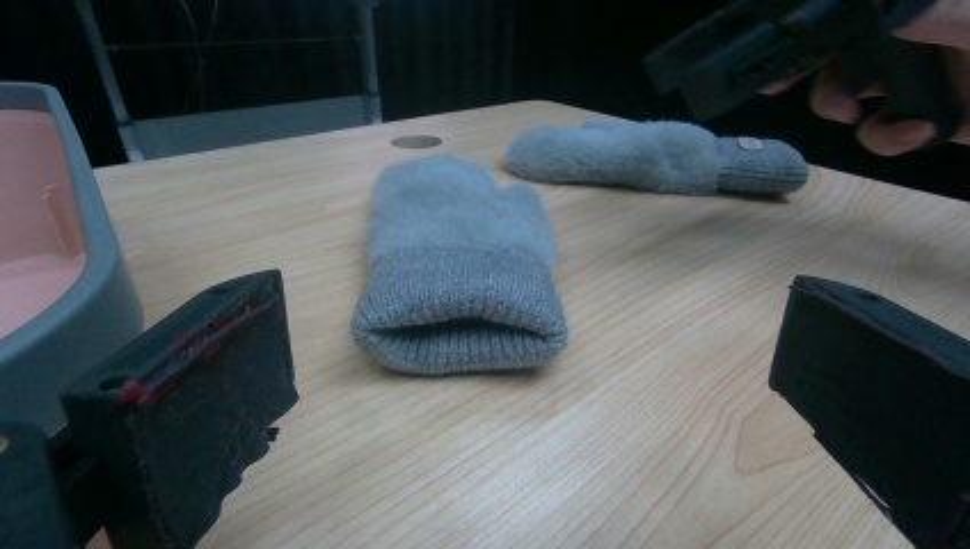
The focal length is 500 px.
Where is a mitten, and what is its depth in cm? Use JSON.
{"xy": [657, 156], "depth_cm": 37.3}
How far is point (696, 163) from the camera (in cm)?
36.7
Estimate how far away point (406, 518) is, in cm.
14.3
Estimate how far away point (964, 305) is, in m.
0.247
